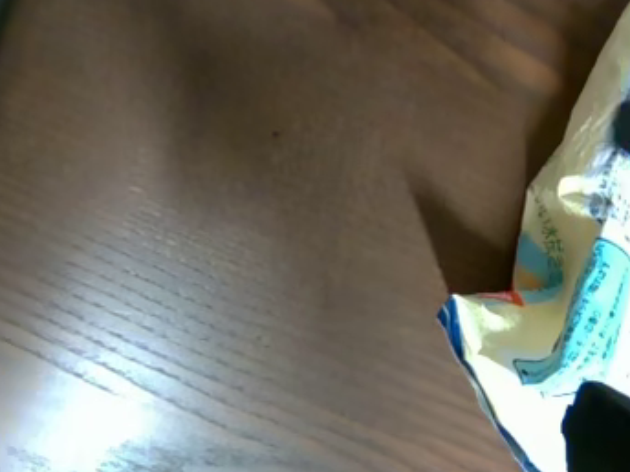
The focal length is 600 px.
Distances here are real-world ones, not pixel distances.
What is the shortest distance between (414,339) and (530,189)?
8.1cm

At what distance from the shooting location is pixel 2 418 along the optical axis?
239 mm

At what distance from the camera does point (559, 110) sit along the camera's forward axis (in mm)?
271

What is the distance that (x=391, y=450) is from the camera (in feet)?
0.88

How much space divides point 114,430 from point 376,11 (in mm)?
210

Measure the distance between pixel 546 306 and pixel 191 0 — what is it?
0.18 meters

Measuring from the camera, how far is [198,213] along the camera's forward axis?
0.25 meters

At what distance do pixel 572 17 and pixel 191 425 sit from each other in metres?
0.24

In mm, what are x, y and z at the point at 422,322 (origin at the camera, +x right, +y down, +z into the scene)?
(46, 38, 267)

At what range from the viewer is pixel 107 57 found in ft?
0.77

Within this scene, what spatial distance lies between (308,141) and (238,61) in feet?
0.15

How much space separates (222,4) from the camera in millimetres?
242

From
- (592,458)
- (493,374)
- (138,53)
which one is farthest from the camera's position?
(138,53)

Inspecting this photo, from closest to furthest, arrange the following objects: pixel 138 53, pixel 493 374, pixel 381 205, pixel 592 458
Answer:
pixel 592 458, pixel 493 374, pixel 138 53, pixel 381 205

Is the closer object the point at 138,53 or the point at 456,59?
the point at 138,53

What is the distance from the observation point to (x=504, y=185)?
269 mm

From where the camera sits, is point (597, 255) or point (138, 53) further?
point (138, 53)

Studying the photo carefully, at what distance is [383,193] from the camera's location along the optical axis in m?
0.26

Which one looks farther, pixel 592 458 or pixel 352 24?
pixel 352 24

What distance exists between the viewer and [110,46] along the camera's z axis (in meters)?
0.23

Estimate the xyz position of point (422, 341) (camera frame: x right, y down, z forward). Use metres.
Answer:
(0.046, 0.046, 0.268)

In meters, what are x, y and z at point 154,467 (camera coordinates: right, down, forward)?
(-0.068, 0.098, 0.252)
